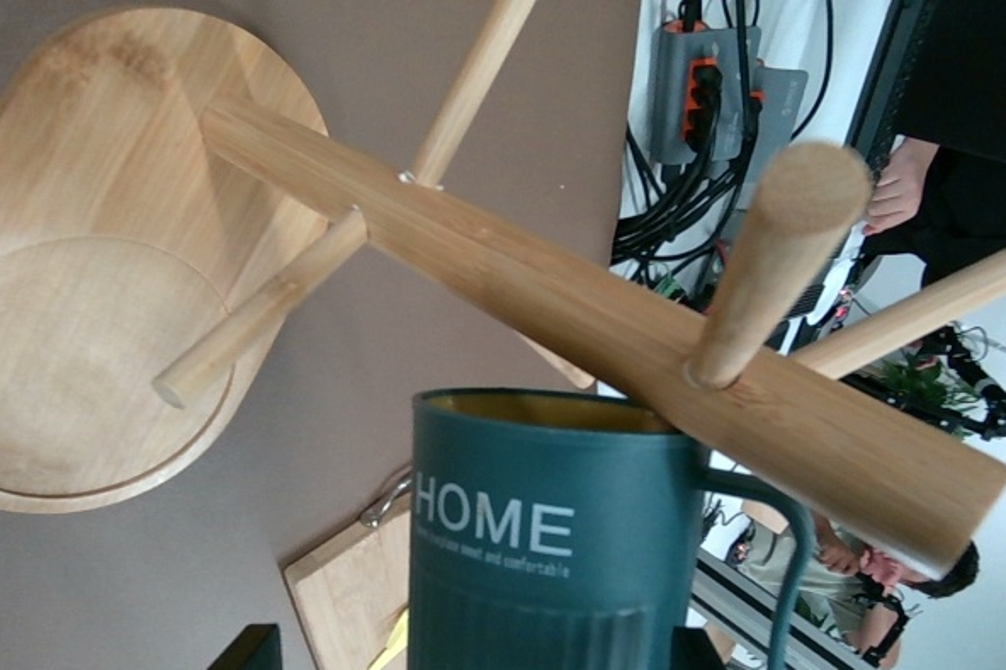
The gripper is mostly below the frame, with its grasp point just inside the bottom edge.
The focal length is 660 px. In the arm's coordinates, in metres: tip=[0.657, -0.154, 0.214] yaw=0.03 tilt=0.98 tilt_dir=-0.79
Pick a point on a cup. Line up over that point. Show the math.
Cup: pixel (546, 596)
Spot straight below the gripper: (475, 664)
Gap right in the picture ≈ 0.015 m
Gap up in the picture ≈ 0.026 m
Picture right, in the arm's axes = (cos(yaw), sin(yaw)) = (cos(0.03), sin(0.03)) = (1.000, 0.030)
Picture up, in the arm's axes = (-sin(yaw), cos(yaw)) = (-0.030, 1.000)
Move = gap right × picture right + gap up × picture up = 0.015 × (1.000, 0.030) + 0.026 × (-0.030, 1.000) = (0.014, 0.026) m
Goal = tip + move = (0.657, -0.154) + (0.014, 0.026) = (0.671, -0.128) m
Length of the move = √(0.014² + 0.026²) = 0.030 m
Lined up before moving (within 0.02 m)? 0.030 ≥ 0.02, so no
